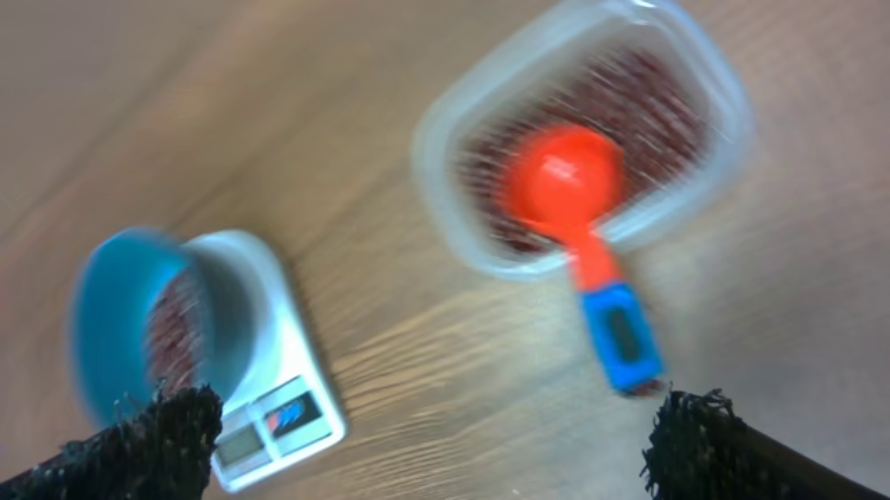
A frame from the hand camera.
[INFO] gap fingertips the blue bowl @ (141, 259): 39.0 cm
[INFO] TCP lateral offset to the scoop @ (563, 172): 7.0 cm right
[INFO] up-down alignment to the scoop @ (563, 172), tool frame: 0.2 cm up
